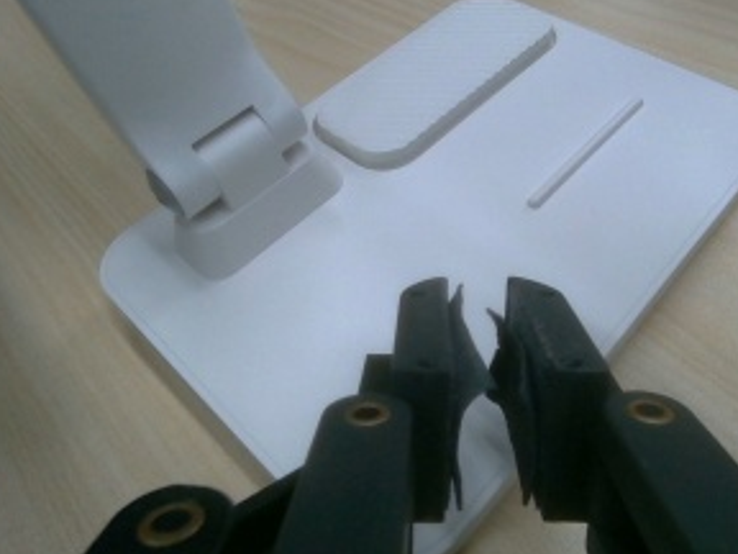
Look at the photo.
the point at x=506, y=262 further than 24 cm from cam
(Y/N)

N

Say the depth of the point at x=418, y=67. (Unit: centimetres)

~18.3 cm

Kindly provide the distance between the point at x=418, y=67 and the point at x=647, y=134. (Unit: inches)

~2.9 in

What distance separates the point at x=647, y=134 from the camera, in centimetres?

~15.5 cm

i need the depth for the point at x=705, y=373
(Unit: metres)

~0.125 m

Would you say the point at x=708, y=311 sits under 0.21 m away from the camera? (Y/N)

Y

